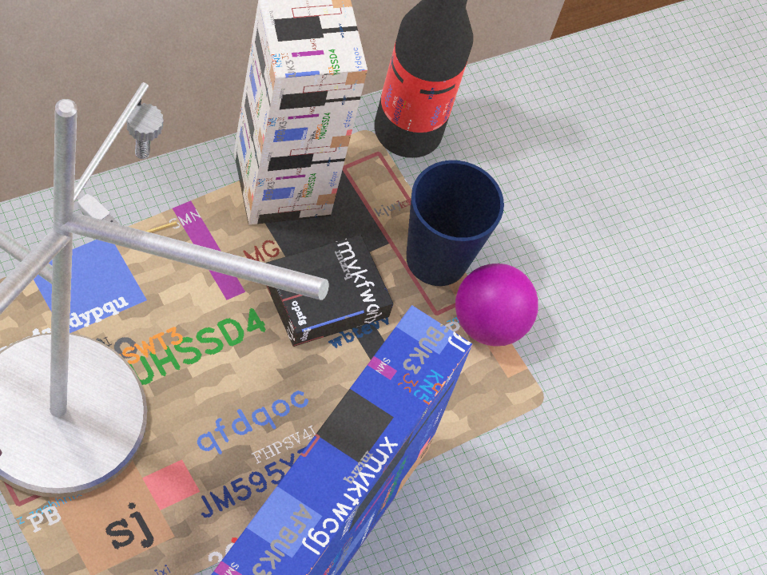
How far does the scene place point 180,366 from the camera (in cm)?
159.9

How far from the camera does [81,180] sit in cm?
130.0

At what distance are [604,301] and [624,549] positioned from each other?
21.9cm

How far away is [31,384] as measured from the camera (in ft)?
5.108

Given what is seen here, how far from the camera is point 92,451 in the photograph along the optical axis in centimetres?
153.8

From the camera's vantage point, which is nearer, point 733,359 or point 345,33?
point 345,33

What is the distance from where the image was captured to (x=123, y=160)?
2.401 m

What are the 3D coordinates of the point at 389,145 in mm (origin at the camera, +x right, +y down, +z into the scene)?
(5, -120, 1719)

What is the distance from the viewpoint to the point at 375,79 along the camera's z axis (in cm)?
248.9

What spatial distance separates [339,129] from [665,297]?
12.88 inches

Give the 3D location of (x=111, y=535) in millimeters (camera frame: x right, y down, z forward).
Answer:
(-204, 186, 1524)

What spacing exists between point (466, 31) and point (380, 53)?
0.848 m

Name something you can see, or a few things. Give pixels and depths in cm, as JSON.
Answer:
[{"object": "box", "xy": [345, 296], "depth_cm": 162.3}, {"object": "plug", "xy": [94, 208], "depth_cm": 164.6}]

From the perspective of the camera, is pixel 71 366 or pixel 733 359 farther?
pixel 733 359

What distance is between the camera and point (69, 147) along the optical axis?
1.215 meters

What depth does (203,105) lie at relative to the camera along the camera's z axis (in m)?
2.369

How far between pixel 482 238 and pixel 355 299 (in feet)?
0.381
